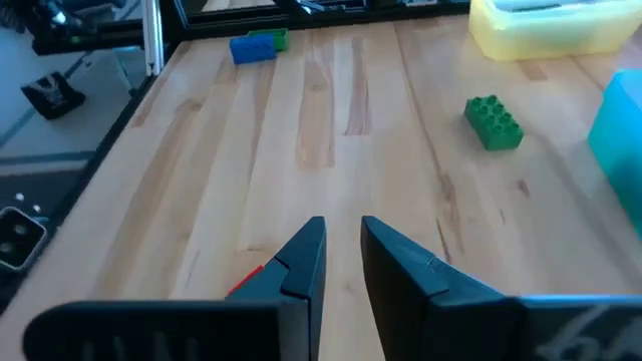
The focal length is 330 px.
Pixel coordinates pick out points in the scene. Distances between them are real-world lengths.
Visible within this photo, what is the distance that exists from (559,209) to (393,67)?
0.885 feet

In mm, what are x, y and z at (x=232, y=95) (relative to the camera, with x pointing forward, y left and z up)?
(447, 119, 113)

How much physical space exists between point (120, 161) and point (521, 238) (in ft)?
1.36

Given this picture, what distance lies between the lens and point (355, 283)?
0.25 meters

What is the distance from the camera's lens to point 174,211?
0.32 meters

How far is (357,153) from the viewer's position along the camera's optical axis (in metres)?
0.35

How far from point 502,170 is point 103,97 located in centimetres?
241.5

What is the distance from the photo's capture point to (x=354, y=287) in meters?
0.25

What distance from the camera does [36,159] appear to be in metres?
1.74

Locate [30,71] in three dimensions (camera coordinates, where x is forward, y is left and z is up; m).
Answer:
(2.333, 2.080, 0.769)

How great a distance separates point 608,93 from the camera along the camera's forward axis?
287 mm

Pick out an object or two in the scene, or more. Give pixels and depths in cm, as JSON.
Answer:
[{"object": "yellow bin", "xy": [552, 24], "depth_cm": 38.8}]

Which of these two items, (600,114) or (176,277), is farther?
(600,114)

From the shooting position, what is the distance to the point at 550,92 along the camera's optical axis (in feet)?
1.24

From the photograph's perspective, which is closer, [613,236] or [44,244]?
[613,236]

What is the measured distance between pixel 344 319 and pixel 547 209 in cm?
19.6

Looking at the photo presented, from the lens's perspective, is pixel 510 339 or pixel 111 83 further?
pixel 111 83

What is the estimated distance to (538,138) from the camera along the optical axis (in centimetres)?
33.3
